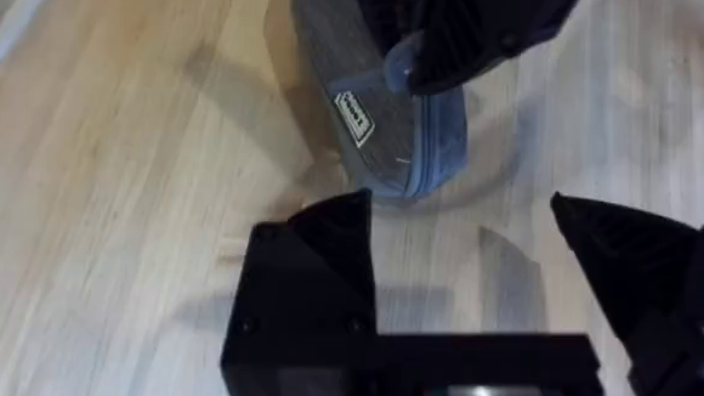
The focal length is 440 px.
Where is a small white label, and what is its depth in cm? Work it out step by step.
Pixel: (358, 120)
Edges: (344, 92), (367, 138)
Span in the image = sqrt((367 - 344)^2 + (138 - 92)^2) = 51 px
Actual span ≈ 3.1 cm
Distance = focal length * actual span / span in the image = 440 * 3.1 / 51 = 26.7 cm
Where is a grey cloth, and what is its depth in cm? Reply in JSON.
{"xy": [404, 153], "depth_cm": 23.7}
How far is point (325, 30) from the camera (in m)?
0.26
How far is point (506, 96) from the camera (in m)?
0.34
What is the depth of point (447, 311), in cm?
28.3
